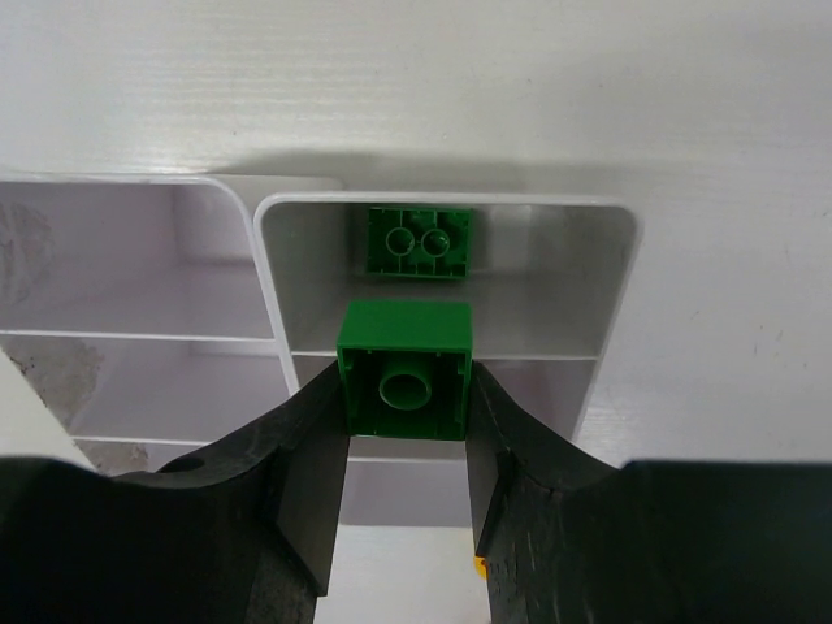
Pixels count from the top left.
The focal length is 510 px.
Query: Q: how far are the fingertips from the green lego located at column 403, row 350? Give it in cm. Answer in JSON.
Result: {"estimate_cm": 2.5}
